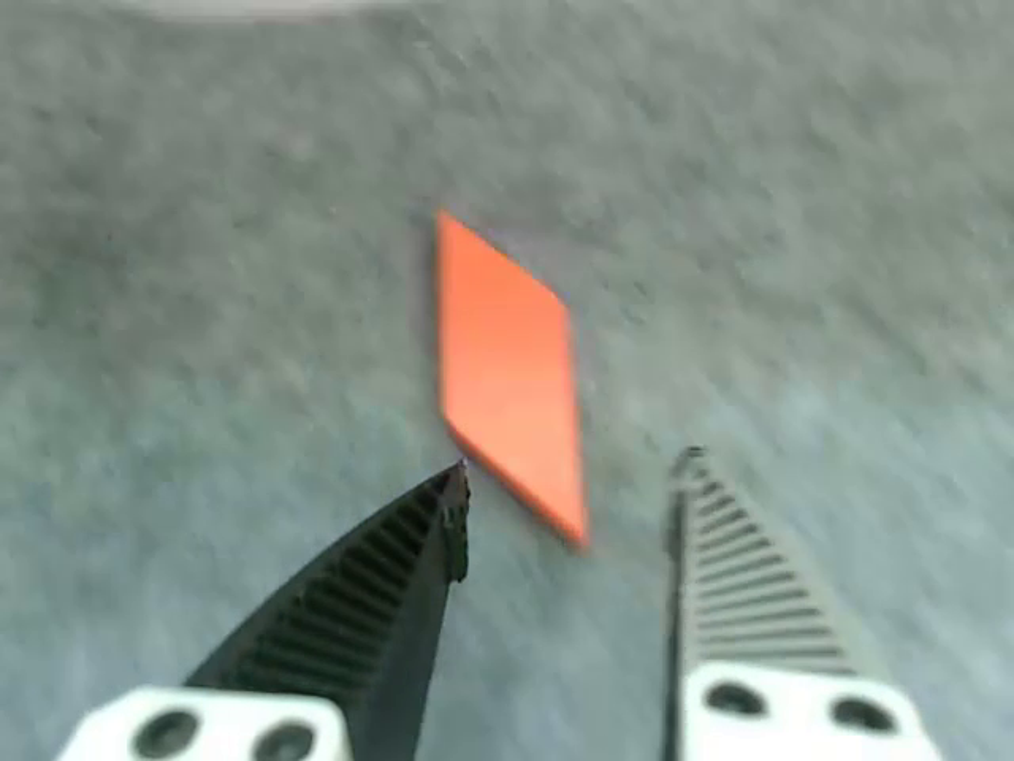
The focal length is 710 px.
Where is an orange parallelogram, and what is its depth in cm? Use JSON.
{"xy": [507, 374], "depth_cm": 14.9}
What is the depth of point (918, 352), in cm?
15.3
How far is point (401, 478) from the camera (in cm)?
14.8
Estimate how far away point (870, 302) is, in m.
0.157
